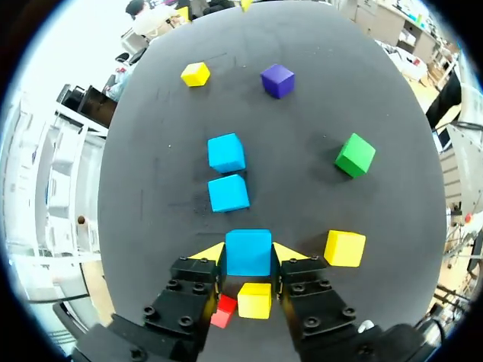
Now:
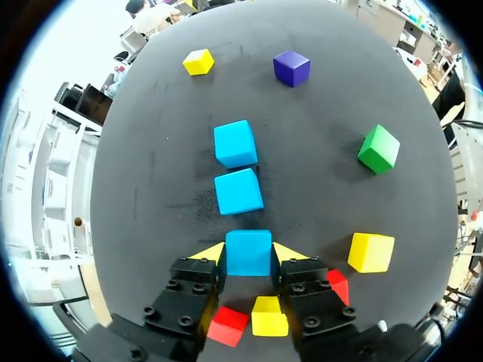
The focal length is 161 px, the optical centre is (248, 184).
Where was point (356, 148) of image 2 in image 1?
[334, 155]
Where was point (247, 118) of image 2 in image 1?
[237, 130]
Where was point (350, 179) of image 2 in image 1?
[326, 183]
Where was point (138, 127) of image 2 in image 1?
[141, 134]
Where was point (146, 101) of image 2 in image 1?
[148, 109]
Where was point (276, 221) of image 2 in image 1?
[260, 218]
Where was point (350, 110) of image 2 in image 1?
[331, 120]
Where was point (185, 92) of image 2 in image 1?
[184, 103]
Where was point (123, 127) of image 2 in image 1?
[127, 133]
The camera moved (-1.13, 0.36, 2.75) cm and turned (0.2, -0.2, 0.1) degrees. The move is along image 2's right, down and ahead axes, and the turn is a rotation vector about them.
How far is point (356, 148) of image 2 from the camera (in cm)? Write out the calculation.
In image 1: (334, 155)
Lens distortion: too large to triangulate
Depth by eye ≈ 13.2 cm
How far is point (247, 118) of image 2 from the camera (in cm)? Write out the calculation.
In image 1: (237, 130)
Lens distortion: small
Corrected for the turn = (237, 130) rotated by (-0.2, 0.2, -0.1) degrees = (237, 131)
Shift in y = 131 - 118 = 13 px
Pixels from centre = 131 - 184 = -53 px
Depth = (focal length * move down - pixels from centre * move ahead) / shift = (161 * 0.36 - (-53) * 2.75) / 13 = (57.96 - (-145.75)) / 13 = 203.71 / 13 = 15.7 cm
